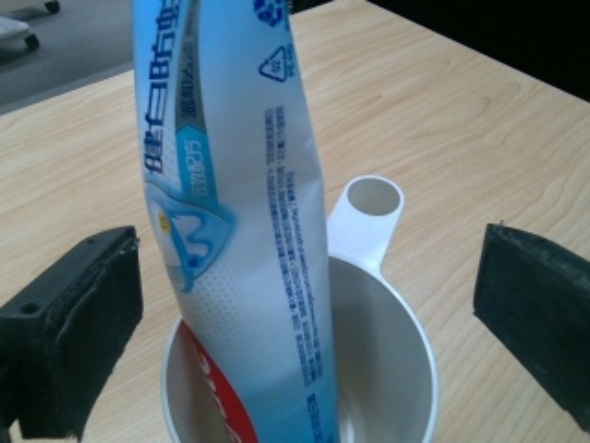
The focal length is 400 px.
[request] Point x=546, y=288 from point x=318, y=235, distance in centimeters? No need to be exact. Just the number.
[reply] 5
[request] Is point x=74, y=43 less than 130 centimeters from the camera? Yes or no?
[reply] No.
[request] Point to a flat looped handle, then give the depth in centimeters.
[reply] x=364, y=233, 14 centimeters
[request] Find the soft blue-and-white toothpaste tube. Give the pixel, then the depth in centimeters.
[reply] x=244, y=185, 9 centimeters
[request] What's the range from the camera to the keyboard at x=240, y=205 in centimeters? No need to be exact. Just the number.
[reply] Not found.
